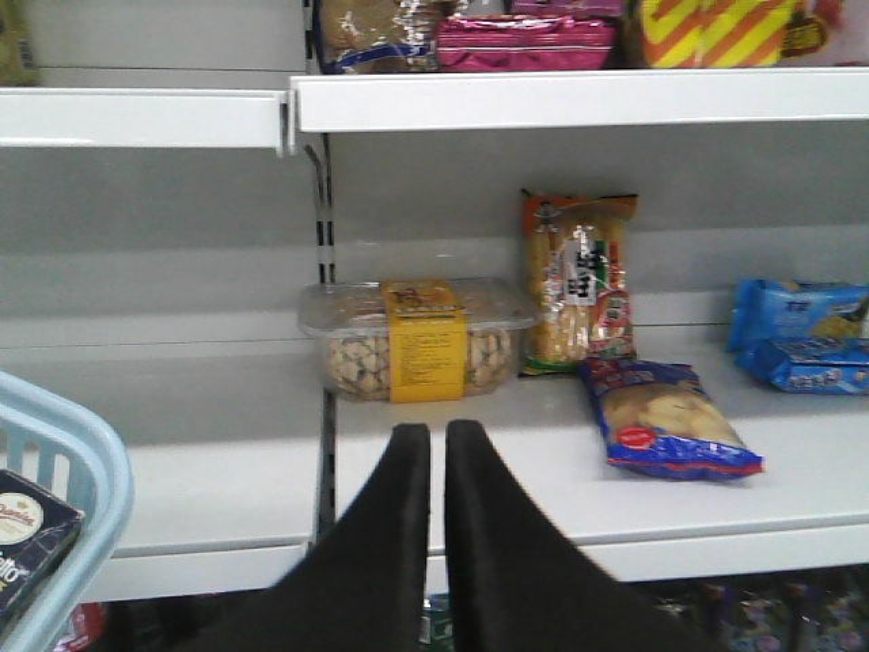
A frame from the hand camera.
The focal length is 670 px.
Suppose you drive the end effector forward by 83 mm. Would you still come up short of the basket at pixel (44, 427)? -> Yes
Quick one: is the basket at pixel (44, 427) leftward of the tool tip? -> Yes
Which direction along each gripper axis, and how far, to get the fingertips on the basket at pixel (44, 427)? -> Left by 185 mm, then down by 101 mm, then forward by 180 mm
